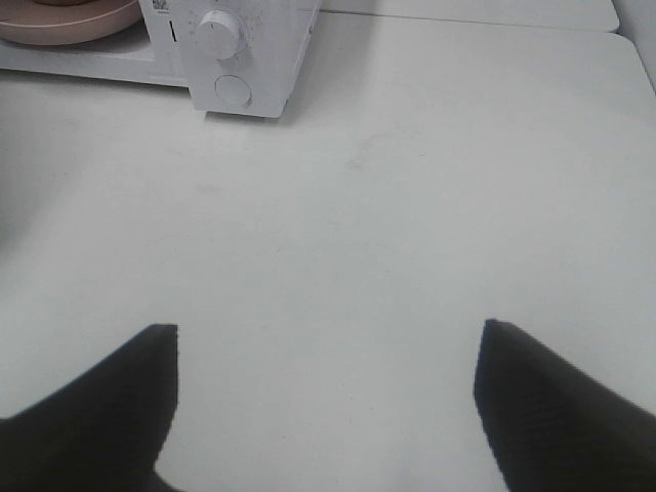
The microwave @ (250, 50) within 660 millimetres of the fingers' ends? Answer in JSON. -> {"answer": true}
